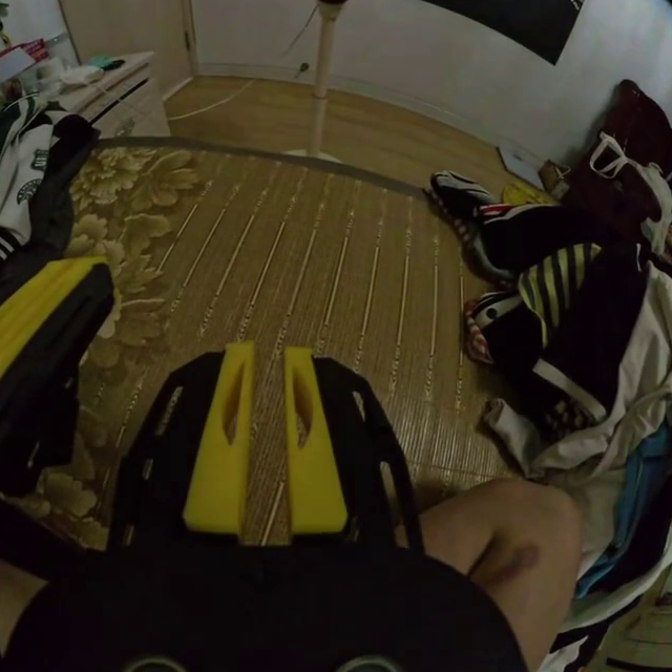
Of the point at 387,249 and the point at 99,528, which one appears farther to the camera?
the point at 387,249

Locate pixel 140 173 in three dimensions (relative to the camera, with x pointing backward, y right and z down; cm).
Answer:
(-54.1, -45.0, -40.6)

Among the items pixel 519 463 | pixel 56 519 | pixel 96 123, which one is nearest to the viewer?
pixel 56 519

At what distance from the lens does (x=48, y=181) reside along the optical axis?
16.35 inches

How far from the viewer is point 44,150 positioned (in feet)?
1.320

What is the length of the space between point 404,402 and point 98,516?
514 mm

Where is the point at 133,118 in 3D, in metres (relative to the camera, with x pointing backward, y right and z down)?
(-0.883, -0.829, -0.998)

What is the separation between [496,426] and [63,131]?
1.218 meters

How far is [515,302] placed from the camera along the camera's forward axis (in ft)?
1.639

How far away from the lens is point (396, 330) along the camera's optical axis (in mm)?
510

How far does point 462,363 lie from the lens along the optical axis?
1.696ft

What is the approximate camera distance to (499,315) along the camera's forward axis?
505 millimetres

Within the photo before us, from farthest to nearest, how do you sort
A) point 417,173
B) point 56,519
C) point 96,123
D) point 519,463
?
point 417,173
point 96,123
point 519,463
point 56,519

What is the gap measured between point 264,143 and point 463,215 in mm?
1436

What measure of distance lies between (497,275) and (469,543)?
52.4 centimetres

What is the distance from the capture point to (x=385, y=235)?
59.2cm

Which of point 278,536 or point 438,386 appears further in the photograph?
point 438,386

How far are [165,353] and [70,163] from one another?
64.4 centimetres

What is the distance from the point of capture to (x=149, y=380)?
38.3cm

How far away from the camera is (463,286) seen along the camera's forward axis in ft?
1.941

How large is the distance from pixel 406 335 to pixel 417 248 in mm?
207

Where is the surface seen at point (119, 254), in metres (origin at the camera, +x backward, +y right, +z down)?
(-0.455, -0.413, -0.167)

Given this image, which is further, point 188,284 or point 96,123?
point 96,123
